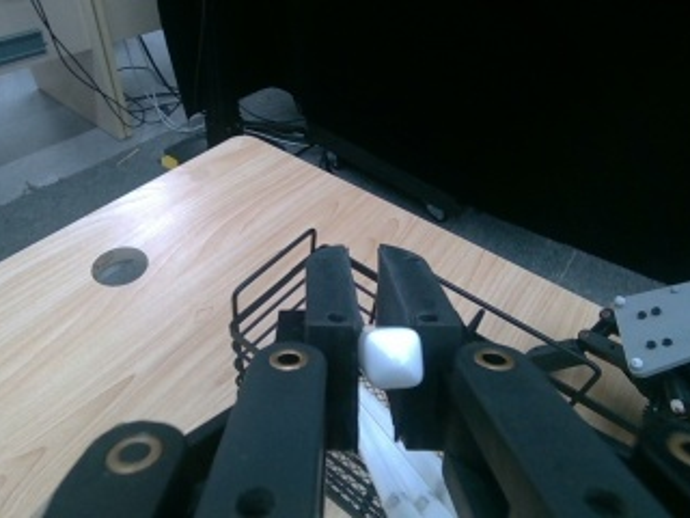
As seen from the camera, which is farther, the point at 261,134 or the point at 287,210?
the point at 261,134

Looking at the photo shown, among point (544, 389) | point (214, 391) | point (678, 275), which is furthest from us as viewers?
point (678, 275)

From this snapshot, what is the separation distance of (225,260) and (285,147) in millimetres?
1301

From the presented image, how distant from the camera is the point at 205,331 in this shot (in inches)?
14.90

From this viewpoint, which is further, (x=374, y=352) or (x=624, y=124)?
(x=624, y=124)

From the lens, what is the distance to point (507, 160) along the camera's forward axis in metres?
1.235

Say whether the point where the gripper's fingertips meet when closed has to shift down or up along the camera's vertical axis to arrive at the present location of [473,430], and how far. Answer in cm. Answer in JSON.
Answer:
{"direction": "down", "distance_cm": 1.7}

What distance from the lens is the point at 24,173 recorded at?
1.415 metres

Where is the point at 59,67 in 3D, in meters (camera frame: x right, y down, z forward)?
(-1.034, -0.692, 1.604)

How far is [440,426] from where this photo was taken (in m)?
0.081

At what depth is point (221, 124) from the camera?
149.8 cm

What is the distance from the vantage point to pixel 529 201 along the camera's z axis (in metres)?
1.267

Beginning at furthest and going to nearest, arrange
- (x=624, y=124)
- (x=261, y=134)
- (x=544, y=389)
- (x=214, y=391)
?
(x=261, y=134)
(x=624, y=124)
(x=214, y=391)
(x=544, y=389)

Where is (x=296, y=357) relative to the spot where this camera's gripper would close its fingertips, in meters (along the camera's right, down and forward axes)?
(-0.010, 0.009, -0.041)

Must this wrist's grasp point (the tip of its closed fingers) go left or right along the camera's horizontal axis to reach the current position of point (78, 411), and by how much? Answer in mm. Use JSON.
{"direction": "left", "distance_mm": 192}

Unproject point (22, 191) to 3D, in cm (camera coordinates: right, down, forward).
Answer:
(-98.8, -20.9, 135.2)

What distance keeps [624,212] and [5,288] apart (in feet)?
4.021

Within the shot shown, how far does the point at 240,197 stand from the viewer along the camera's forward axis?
50.8 cm

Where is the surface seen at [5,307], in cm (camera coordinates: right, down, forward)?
(-28.5, 4.1, 36.9)

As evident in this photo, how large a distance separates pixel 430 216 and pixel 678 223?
0.620m

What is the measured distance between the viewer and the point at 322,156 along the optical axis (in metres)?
1.664

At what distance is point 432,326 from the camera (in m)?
0.079

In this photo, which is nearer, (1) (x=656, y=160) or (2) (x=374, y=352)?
(2) (x=374, y=352)

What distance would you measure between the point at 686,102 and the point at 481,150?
43.4 cm

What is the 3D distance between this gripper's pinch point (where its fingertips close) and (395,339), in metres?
0.035

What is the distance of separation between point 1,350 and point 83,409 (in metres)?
0.091

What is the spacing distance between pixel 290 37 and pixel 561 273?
107.3 cm
